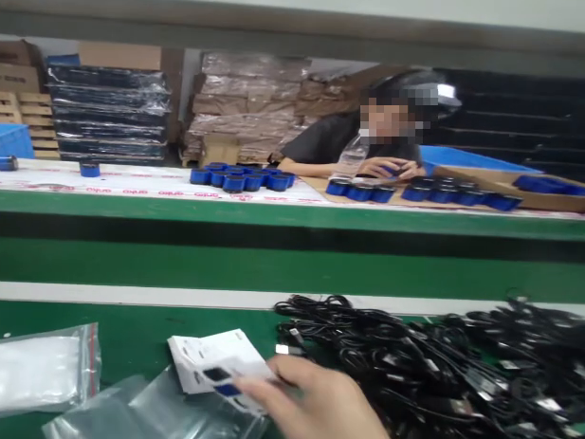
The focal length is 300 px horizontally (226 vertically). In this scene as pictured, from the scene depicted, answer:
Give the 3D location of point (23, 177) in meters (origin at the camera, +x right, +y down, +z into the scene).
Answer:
(-0.726, -0.169, 0.646)

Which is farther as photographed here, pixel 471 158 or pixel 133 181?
pixel 471 158

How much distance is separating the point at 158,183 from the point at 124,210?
23.6 centimetres

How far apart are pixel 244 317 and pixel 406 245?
570mm

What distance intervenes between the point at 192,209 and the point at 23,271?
0.422m

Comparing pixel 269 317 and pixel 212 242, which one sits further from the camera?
pixel 212 242

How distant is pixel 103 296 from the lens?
0.324 m

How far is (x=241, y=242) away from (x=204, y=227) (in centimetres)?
9.5

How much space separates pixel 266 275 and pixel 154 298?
1.191 feet

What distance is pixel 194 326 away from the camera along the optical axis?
36.2cm

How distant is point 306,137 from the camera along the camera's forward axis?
119.2 cm

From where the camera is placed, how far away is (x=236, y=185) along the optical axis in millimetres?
847

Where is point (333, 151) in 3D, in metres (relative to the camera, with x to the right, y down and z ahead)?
(0.136, -0.335, 1.266)

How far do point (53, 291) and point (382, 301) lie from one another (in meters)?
0.482

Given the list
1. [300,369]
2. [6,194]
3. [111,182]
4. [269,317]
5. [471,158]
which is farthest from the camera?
[471,158]

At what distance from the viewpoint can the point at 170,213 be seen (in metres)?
0.640

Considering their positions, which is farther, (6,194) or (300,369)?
(6,194)

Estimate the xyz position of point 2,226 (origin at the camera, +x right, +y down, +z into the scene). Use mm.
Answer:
(-579, 13, 454)

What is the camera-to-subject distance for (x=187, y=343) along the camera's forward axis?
0.307 m

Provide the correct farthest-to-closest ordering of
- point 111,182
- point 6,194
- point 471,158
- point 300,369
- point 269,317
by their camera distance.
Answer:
point 471,158
point 111,182
point 6,194
point 269,317
point 300,369

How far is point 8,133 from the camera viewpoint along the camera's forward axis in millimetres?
1024

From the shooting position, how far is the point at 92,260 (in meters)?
0.529

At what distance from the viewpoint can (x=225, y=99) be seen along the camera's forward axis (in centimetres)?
314.9
